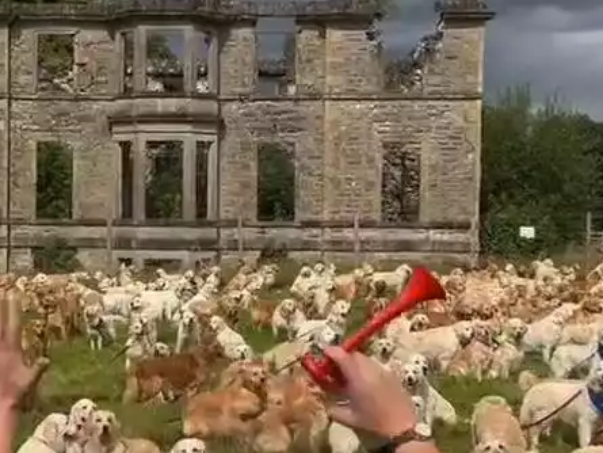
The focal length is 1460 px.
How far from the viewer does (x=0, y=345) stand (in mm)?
2667

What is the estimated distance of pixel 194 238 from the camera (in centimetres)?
4021

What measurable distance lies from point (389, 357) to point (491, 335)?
12.4 feet

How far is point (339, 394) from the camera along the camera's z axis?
2.57 m

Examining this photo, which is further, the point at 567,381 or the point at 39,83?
the point at 39,83

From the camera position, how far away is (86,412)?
392 inches

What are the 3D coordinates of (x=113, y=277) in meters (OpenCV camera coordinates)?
(-4.42, 1.20, 34.21)

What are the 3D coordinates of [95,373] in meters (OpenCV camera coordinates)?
(-2.69, 1.93, 19.02)

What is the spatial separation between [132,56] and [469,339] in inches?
947

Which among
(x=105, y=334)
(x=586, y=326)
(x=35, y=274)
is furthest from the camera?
(x=35, y=274)

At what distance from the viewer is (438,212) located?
41.7 meters

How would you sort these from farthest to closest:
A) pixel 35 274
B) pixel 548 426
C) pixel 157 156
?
pixel 157 156 > pixel 35 274 > pixel 548 426

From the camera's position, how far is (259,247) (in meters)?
41.0

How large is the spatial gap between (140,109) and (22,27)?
13.8 ft

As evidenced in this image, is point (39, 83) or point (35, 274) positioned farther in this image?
point (39, 83)

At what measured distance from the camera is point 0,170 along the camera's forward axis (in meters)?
40.7

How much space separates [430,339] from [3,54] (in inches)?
985

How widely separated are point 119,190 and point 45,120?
2.96 m

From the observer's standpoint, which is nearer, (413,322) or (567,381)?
(567,381)

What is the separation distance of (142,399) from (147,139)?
25.0 m

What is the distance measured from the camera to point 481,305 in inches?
903

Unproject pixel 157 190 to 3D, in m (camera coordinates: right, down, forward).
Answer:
(-4.76, -1.20, 48.43)

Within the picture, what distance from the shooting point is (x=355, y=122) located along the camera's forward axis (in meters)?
41.6
